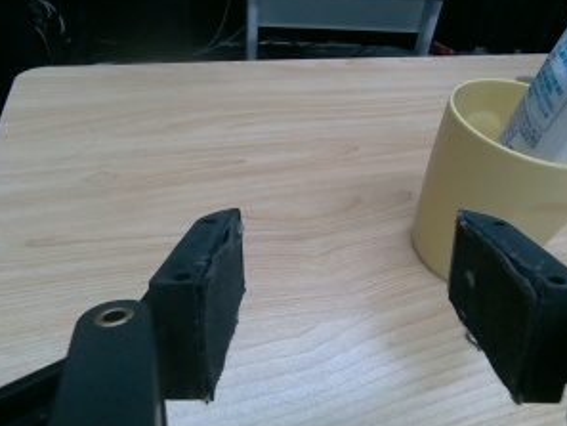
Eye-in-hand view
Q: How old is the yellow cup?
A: The photo can't show how old the cup is.
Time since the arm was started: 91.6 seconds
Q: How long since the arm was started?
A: 91.6 seconds
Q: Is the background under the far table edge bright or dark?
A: Dark
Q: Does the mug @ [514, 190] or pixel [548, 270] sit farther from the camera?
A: The mug @ [514, 190].
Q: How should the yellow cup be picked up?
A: Grip it gently around its sides and keep it upright so the item inside doesn't fall out.
